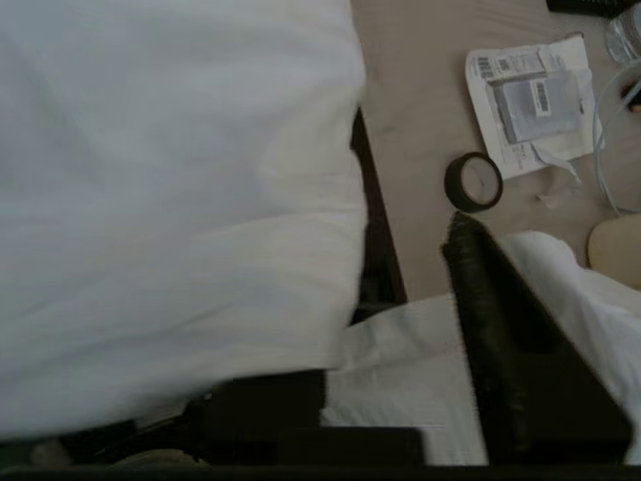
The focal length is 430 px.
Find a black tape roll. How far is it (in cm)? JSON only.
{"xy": [475, 189], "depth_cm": 40.1}
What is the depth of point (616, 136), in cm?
51.4
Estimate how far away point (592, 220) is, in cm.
48.1
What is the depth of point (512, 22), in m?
0.470
